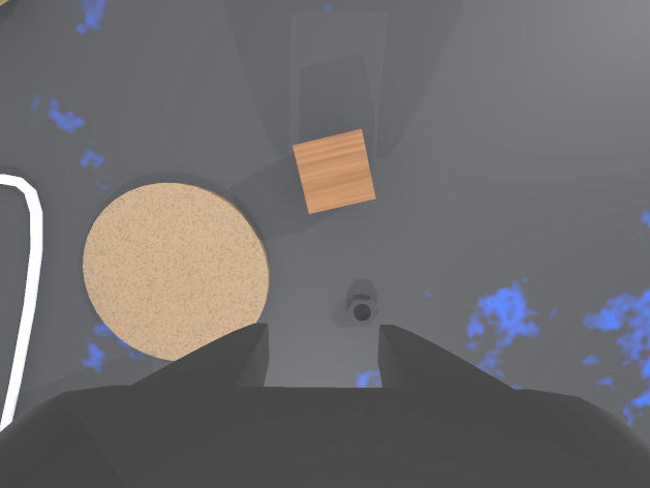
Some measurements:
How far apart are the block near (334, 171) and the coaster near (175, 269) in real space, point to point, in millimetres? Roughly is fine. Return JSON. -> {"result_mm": 90}
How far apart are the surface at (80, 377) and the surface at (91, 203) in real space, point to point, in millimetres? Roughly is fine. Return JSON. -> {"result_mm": 92}
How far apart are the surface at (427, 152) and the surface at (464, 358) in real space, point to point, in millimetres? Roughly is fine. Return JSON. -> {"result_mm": 104}
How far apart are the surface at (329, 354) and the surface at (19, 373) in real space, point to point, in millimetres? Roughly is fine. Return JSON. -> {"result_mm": 157}
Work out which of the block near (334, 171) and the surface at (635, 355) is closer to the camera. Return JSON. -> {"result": "block near (334, 171)"}
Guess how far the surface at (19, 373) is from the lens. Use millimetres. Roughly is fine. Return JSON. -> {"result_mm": 180}
